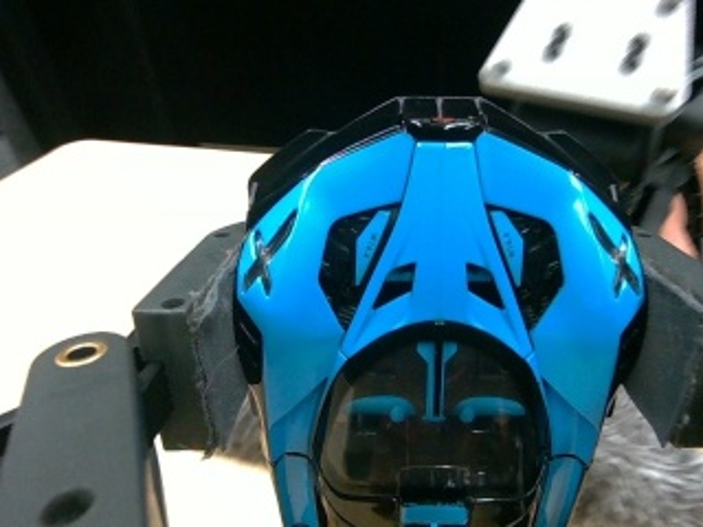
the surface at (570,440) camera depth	3 inches
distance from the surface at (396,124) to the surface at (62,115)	63 inches
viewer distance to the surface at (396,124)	3 inches
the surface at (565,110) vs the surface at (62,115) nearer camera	the surface at (565,110)
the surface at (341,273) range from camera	3 inches
